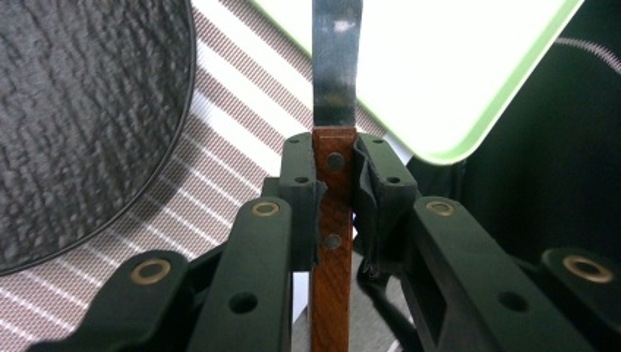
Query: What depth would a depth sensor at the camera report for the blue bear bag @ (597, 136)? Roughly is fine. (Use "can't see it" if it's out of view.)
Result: can't see it
Query: Find a pale green tray and give the pixel. (Use "can't see it" if it's out of view.)
Result: (470, 88)
Query: Tell me how far into the scene the striped placemat @ (242, 123) sits, measured from the camera. Roughly is fine. (Use "can't see it" if it's out of view.)
Result: About 18 centimeters.
Query: Is the separation between the knife and the camera under 20 centimeters? Write 1 for yes and 0 for no. (Use "can't see it" if it's out of view.)
Result: 1
